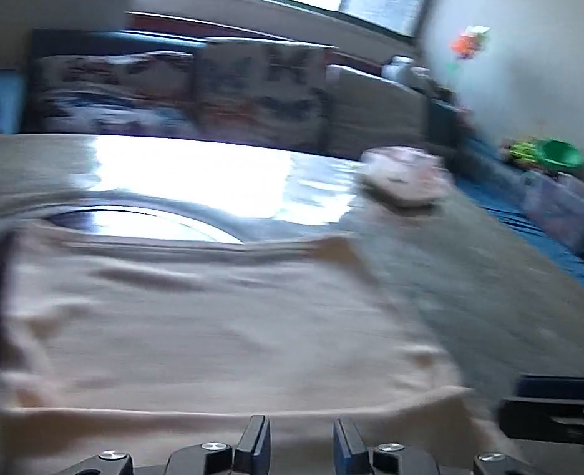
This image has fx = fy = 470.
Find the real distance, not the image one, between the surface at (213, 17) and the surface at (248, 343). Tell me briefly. Measured in 3D, the distance from the surface at (213, 17) to the surface at (248, 343) is 101.5 in.
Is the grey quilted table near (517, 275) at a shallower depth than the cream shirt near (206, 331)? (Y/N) N.
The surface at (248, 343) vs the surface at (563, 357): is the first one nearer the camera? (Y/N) Y.
